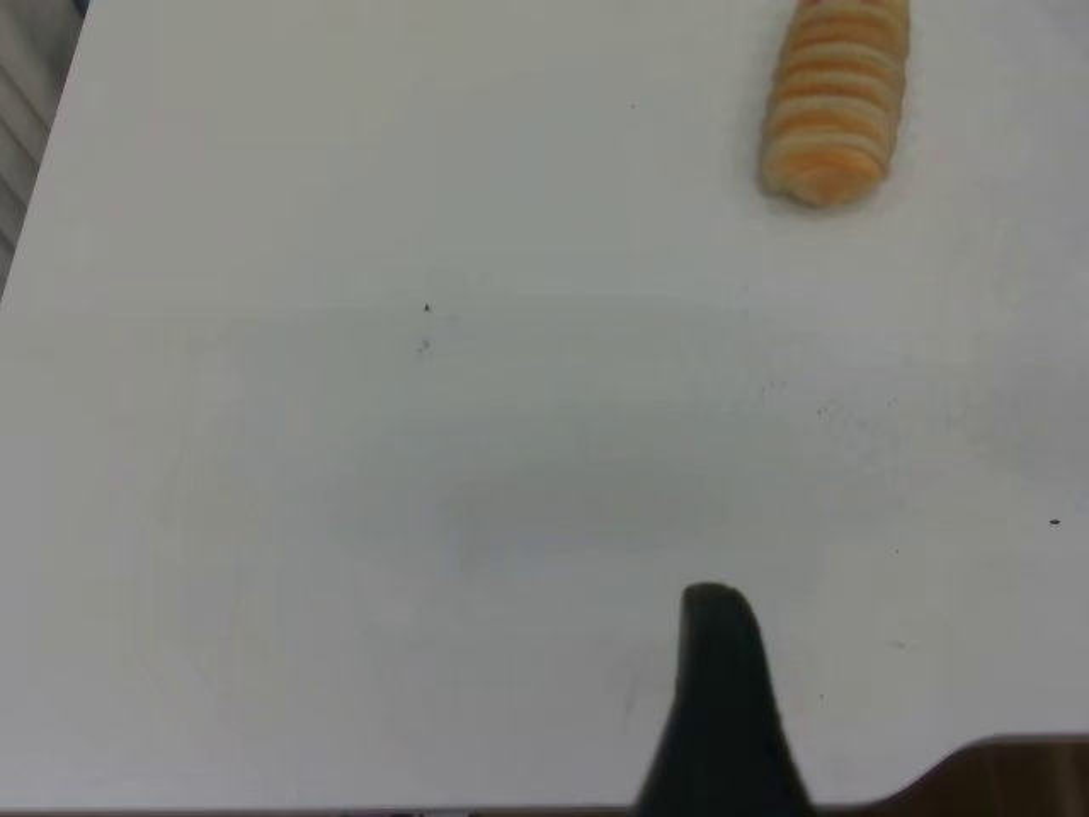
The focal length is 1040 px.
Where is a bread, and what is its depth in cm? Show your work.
Position in the image: (838, 94)
Opposite edges: (773, 93), (900, 108)
Apparent size = √((900 - 773)² + (108 - 93)²) = 128 px
True size ≈ 6.2 cm
Depth = focal length · true size / apparent size = 1040 · 6.2 / 128 = 50.4 cm
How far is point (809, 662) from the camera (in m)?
0.422
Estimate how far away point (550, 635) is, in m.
0.430
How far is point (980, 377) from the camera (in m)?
0.481
